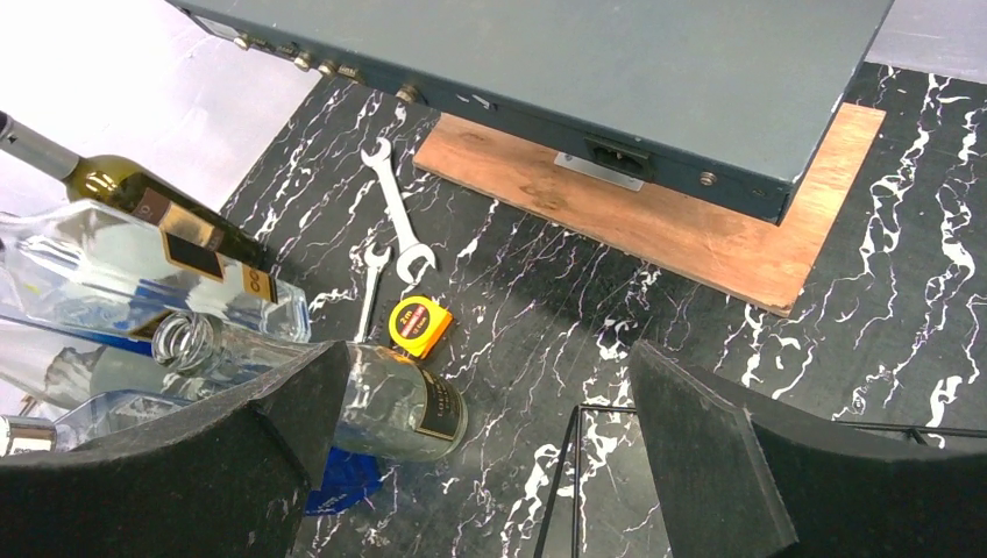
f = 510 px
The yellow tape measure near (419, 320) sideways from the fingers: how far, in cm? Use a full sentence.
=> The arm's lateral step to align the jaws with the yellow tape measure near (419, 320) is 6.6 centimeters to the left.
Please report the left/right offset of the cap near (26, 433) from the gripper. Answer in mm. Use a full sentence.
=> The lateral move that lines the hand up with the cap near (26, 433) is 216 millimeters to the left.
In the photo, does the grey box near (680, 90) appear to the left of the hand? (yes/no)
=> No
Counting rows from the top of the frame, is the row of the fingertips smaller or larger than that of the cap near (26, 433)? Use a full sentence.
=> The row number is smaller for the fingertips.
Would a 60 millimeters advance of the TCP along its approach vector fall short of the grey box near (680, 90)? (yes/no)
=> Yes
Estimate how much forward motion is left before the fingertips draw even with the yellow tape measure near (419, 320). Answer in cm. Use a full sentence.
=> The forward offset of the yellow tape measure near (419, 320) from the gripper's fingertips along the approach axis is 22.5 centimeters.
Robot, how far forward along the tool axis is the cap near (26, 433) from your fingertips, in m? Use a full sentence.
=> Counting only the direction the gripper points, the cap near (26, 433) is ahead of the jaw tips by 0.019 meters.
